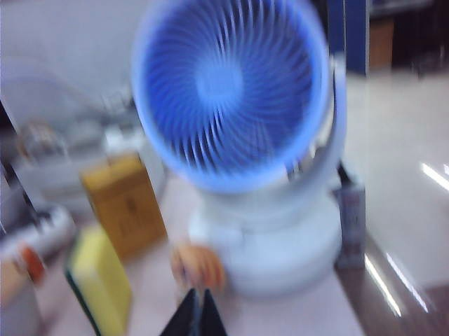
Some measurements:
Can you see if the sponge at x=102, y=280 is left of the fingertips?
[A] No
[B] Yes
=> B
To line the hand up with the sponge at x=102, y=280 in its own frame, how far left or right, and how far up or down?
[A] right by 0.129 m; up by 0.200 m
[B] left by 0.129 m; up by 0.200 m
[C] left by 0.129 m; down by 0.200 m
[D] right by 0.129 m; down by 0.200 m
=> C
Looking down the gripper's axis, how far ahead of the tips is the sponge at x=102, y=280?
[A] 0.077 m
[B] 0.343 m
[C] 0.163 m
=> C
